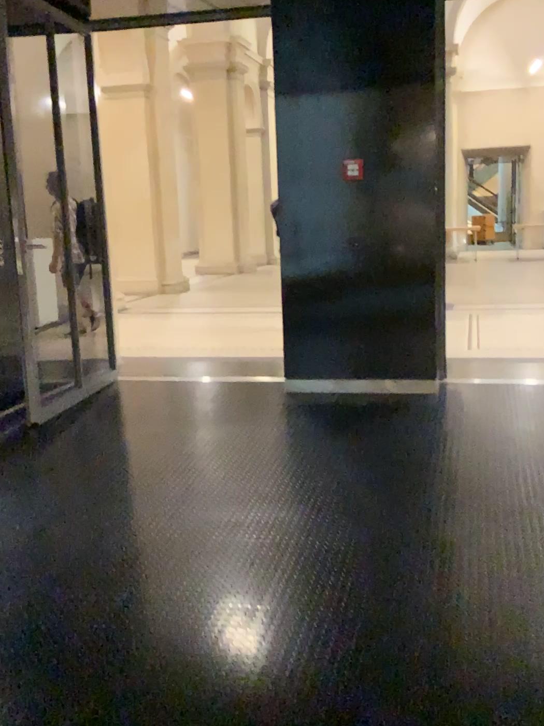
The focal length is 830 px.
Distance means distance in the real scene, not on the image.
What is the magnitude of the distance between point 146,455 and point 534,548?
7.31 feet

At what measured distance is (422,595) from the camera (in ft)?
9.60

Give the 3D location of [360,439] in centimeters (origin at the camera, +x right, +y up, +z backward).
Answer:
(49, -42, -456)

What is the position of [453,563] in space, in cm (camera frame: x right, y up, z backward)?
(69, -76, -313)

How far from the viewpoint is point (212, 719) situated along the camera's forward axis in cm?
234

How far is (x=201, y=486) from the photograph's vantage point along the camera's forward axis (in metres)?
4.06

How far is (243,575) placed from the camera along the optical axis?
3132 millimetres

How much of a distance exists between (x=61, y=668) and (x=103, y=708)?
0.27 meters

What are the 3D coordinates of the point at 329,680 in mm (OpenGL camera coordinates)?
(171, -946, -2485)

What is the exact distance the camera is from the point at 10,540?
3.58m

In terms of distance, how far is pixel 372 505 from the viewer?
12.1 ft

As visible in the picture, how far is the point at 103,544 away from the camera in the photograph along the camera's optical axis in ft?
11.4

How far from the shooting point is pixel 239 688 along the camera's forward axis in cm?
247

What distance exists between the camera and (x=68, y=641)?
277 cm

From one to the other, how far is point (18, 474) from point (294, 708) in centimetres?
258
